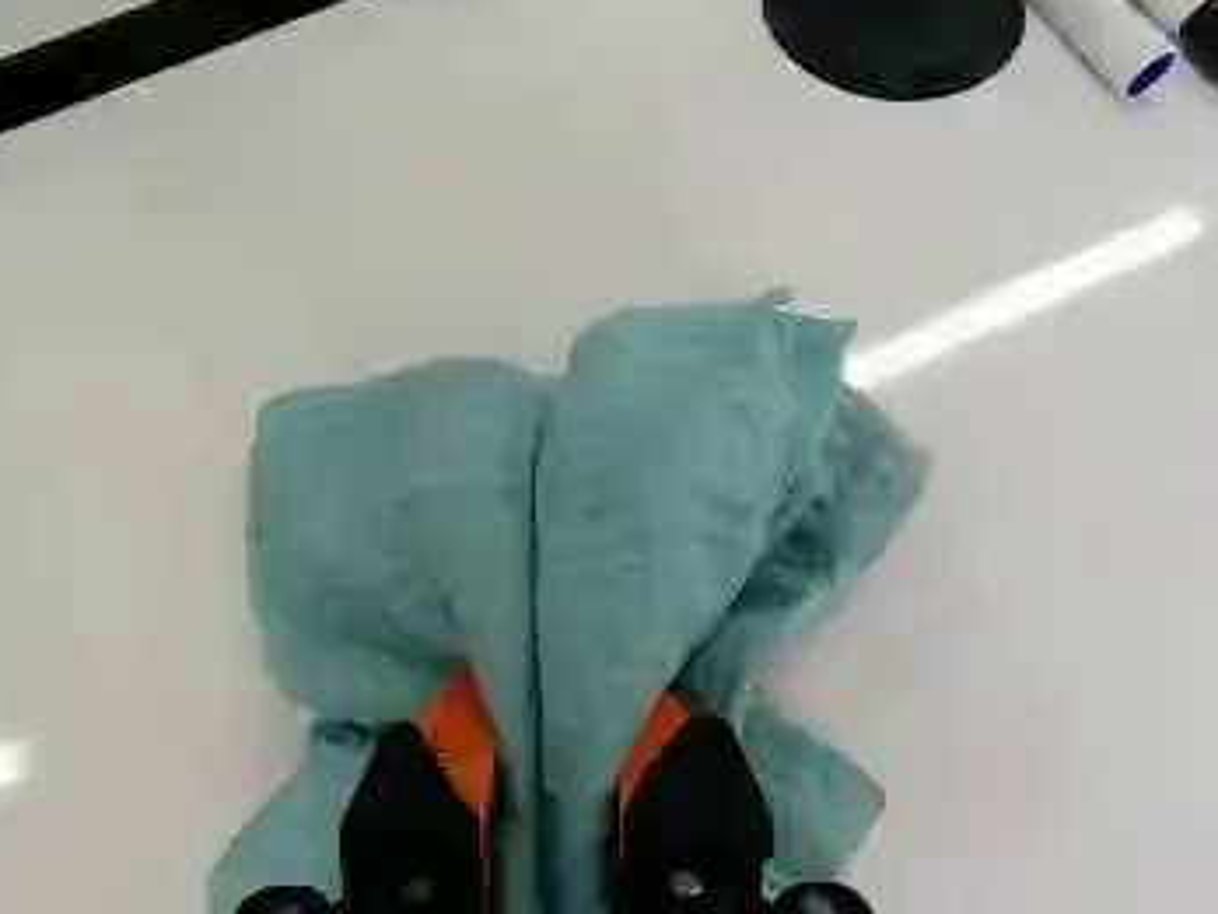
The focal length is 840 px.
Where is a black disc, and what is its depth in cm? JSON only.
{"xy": [897, 12], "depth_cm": 28.9}
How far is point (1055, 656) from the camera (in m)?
0.215
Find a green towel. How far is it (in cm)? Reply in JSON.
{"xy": [610, 530], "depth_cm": 13.2}
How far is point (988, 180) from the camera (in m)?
0.267
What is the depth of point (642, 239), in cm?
26.2
